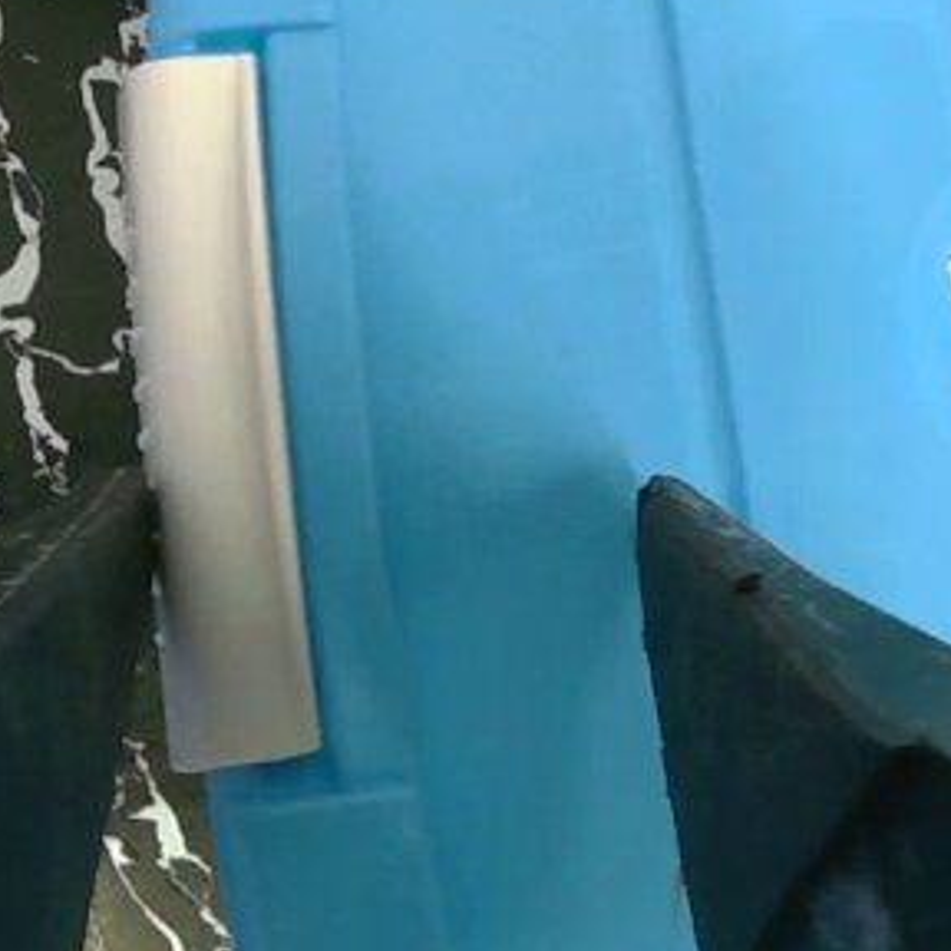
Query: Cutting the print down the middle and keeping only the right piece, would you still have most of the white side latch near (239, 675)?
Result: no
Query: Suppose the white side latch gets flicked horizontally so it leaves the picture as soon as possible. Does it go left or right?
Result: left
